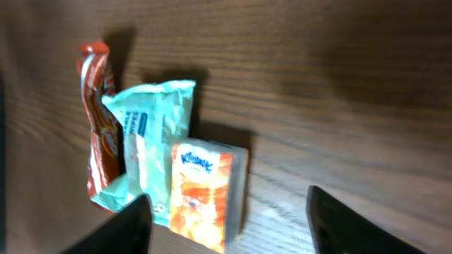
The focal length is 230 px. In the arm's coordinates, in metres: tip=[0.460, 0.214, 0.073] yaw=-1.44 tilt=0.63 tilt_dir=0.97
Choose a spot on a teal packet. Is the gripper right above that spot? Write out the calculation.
Teal packet: pixel (150, 108)
Where the gripper would land: (276, 172)
Gap right in the picture ≈ -0.088 m
Gap up in the picture ≈ 0.046 m
Picture right, in the arm's axes = (cos(yaw), sin(yaw)) = (cos(-1.44), sin(-1.44)) = (0.130, -0.991)
Picture up, in the arm's axes = (-sin(yaw), cos(yaw)) = (0.991, 0.130)
Move = gap right · picture right + gap up · picture up = -0.088 · (0.130, -0.991) + 0.046 · (0.991, 0.130) = (0.034, 0.093) m
New position = tip + move = (0.460, 0.214) + (0.034, 0.093) = (0.494, 0.307) m
Distance to move = √(0.034² + 0.093²) = 0.099 m
Lined up (within 0.02 m)? 0.099 ≥ 0.02, so no
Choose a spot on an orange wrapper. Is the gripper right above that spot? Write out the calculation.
Orange wrapper: pixel (93, 63)
Where the gripper would land: (276, 172)
Gap right in the picture ≈ -0.154 m
Gap up in the picture ≈ 0.086 m
Picture right, in the arm's axes = (cos(yaw), sin(yaw)) = (cos(-1.44), sin(-1.44)) = (0.130, -0.991)
Picture up, in the arm's axes = (-sin(yaw), cos(yaw)) = (0.991, 0.130)
Move = gap right · picture right + gap up · picture up = -0.154 · (0.130, -0.991) + 0.086 · (0.991, 0.130) = (0.065, 0.164) m
New position = tip + move = (0.460, 0.214) + (0.065, 0.164) = (0.525, 0.378) m
Distance to move = √(0.065² + 0.164²) = 0.176 m
Lined up (within 0.02 m)? 0.176 ≥ 0.02, so no
